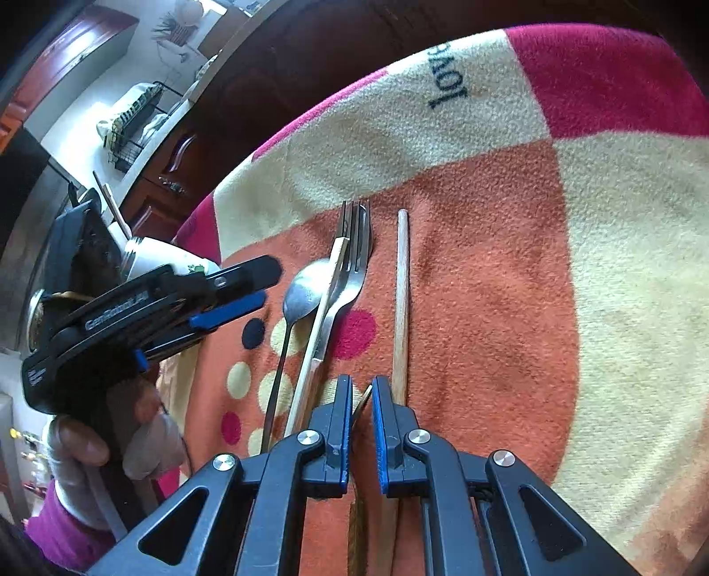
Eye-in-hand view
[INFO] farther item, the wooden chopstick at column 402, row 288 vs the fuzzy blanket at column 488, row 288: wooden chopstick
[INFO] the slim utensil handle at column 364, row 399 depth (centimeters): 12.6
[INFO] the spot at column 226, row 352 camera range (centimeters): 23.3
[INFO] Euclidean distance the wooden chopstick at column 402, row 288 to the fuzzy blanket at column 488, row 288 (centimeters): 4.2
